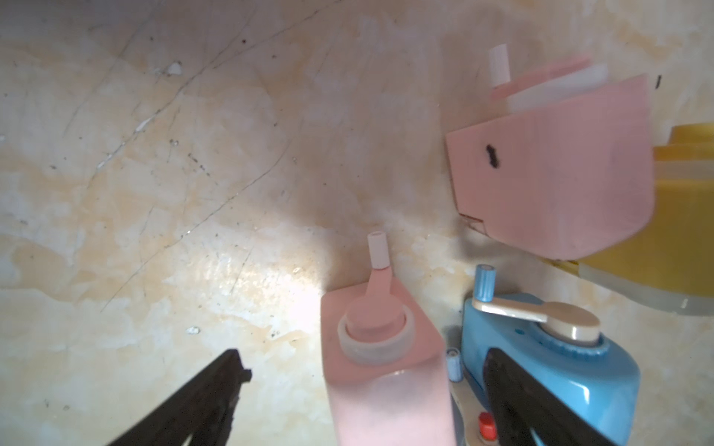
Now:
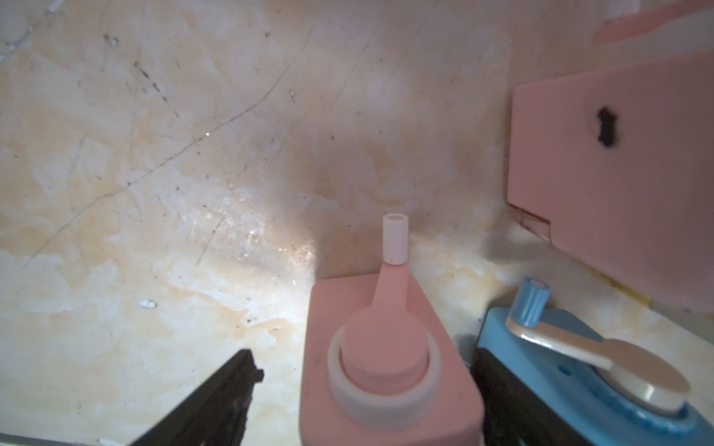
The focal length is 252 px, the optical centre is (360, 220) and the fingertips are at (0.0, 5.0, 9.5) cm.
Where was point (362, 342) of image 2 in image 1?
[359, 312]
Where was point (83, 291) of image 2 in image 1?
[144, 325]
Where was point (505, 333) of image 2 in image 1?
[475, 313]
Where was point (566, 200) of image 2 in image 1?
[487, 204]
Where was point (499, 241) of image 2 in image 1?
[461, 243]
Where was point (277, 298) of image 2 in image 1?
[294, 312]
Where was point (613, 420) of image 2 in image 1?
[553, 357]
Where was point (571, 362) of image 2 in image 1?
[524, 325]
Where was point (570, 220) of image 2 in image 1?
[493, 217]
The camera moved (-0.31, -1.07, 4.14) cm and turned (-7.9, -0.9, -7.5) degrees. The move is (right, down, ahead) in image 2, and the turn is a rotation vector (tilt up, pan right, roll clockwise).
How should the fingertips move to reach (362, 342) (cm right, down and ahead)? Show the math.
In image 1: (359, 312)
Lens distortion: small
Corrected for the turn = (359, 312) rotated by (7.9, 0.9, 7.5) degrees = (354, 274)
Parallax in y = 274 − 342 = -68 px
Pixels from centre = 274 − 220 = 54 px
Depth = (focal length × move down − pixels from centre × move ahead) / parallax = (252 × (-1.07) − 54 × 4.14) / (-68) = (-269.64 − 223.56) / (-68) = -493.2 / (-68) = 7.3 cm
Right of the camera ≈ 0.0 cm
Down from the camera ≈ 3.3 cm
From the fingertips = (right, down, depth) − fingertips = (0.0, 3.3, 7.3) − (0.0, 5.0, 9.5) = (0.0, -1.7, -2.2) cm
If I closed now, would that point be between the fingertips? no
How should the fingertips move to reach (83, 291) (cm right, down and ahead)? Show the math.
In image 1: (144, 325)
Lens distortion: small
Corrected for the turn = (144, 325) rotated by (7.9, 0.9, 7.5) degrees = (150, 258)
Parallax in x = 150 − 83 = 67 px
Pixels from centre = 150 − 360 = -210 px
Depth = (focal length × move right − pixels from centre × move ahead) / parallax = (252 × (-0.31) − (-210) × 4.14) / 67 = (-78.12 − (-869.4)) / 67 = 791.28 / 67 = 11.8 cm
Right of the camera ≈ -13.1 cm
Down from the camera ≈ 3.1 cm
From the fingertips = (right, down, depth) − fingertips = (-13.1, 3.1, 11.8) − (0.0, 5.0, 9.5) = (-13.1, -1.9, 2.3) cm
If I closed now, would that point be between the fingertips? no
